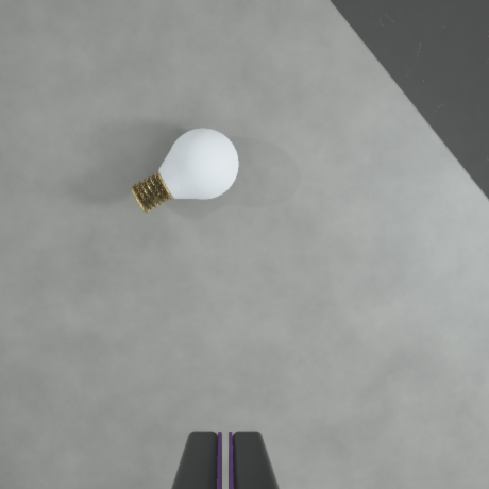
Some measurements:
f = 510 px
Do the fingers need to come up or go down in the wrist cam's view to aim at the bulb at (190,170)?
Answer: Up.
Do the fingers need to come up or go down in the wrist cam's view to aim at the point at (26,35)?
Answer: Up.
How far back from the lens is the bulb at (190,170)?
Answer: 14.9 inches.
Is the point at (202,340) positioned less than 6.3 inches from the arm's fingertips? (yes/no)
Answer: No.
